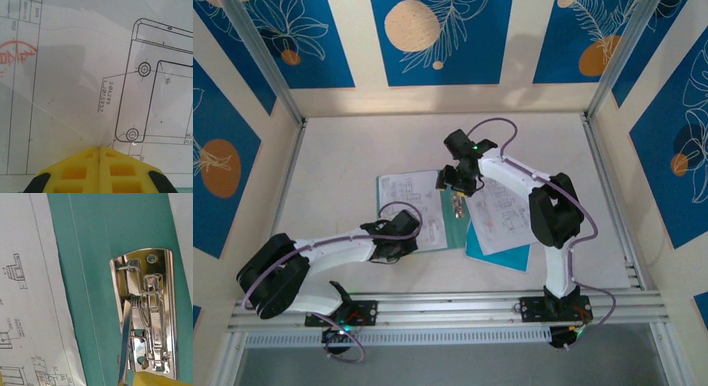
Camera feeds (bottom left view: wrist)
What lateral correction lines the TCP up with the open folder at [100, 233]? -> 21 mm right
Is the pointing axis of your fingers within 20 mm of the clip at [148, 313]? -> No
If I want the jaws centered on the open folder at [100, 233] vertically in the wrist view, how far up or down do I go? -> 47 mm up
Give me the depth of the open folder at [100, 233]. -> 144 mm
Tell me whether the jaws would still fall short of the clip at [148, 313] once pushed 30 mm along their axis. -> Yes
